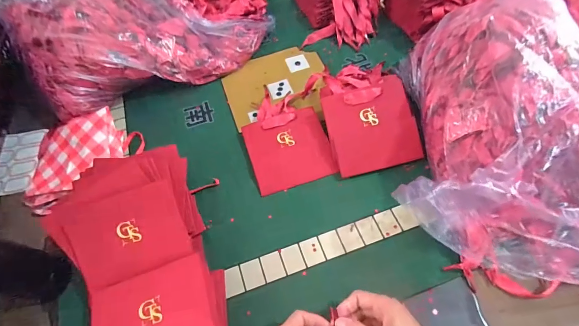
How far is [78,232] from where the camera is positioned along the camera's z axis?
431 millimetres

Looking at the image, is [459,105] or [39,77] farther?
[39,77]

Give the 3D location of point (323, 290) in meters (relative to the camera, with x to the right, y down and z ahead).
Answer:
(0.048, 0.180, 0.459)

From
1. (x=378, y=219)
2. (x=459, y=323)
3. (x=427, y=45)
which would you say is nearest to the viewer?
(x=459, y=323)

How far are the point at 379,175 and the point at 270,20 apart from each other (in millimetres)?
449

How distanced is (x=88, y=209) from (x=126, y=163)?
79 mm

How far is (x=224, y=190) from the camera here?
0.54 metres

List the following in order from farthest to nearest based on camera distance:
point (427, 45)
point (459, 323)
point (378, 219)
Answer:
point (427, 45) → point (378, 219) → point (459, 323)

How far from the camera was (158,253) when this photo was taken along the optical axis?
428 millimetres

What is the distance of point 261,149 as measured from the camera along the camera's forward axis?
1.850 ft

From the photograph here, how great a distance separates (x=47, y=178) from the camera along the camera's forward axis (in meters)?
0.55

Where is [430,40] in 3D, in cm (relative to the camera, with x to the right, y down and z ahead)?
(24.0, -20.9, 55.5)

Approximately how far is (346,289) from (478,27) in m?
0.41

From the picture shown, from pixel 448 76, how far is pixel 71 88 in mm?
614

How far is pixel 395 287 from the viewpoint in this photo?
45.5cm

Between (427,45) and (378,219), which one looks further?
(427,45)

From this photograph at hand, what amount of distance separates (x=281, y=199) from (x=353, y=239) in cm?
13.0

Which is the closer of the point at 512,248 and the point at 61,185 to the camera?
the point at 512,248

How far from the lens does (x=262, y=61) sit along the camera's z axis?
690mm

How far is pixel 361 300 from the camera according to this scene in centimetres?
39.1

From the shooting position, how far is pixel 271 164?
0.55 meters

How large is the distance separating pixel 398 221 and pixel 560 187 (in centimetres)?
20.0

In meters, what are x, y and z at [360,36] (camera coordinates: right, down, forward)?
(0.153, -0.273, 0.701)
